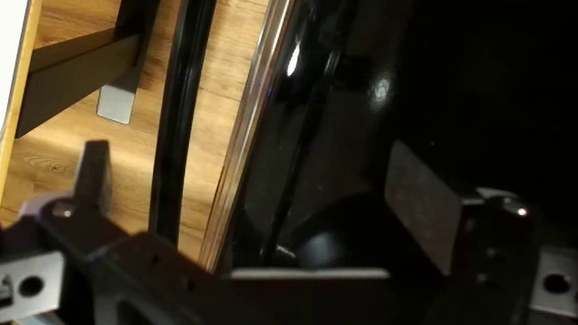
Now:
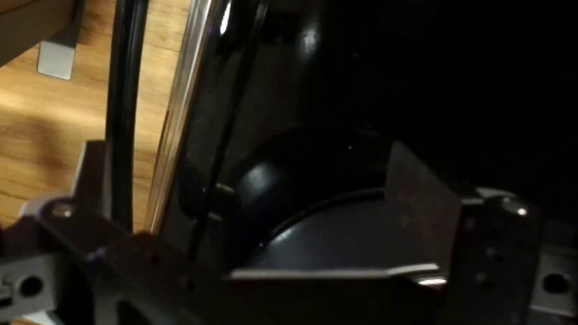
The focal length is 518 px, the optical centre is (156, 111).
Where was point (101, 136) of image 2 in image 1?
[151, 177]
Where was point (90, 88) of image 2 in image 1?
[148, 133]
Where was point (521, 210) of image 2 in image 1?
on the gripper
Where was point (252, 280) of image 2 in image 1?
on the gripper
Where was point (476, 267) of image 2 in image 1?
on the gripper
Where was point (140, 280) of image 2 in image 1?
on the gripper
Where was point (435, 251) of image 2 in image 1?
on the gripper
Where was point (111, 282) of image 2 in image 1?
on the gripper
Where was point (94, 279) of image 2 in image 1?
on the gripper
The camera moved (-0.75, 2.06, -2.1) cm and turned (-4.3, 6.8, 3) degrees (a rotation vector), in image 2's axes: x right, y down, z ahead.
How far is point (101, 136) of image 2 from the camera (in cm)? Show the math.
In image 1: (151, 177)
Lens distortion: small
With the camera's turn undone = (151, 177) rotated by (4.3, -6.8, -3) degrees = (92, 140)
Parallax in x = 92 - 101 = -9 px, too small to triangulate
Estimated depth ≈ 127.5 cm
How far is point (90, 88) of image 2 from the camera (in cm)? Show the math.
In image 1: (148, 133)
Lens distortion: small
With the camera's turn undone = (148, 133) rotated by (4.3, -6.8, -3) degrees = (86, 96)
Parallax in y = 96 - 88 = 8 px, too small to triangulate
Estimated depth ≈ 123.7 cm
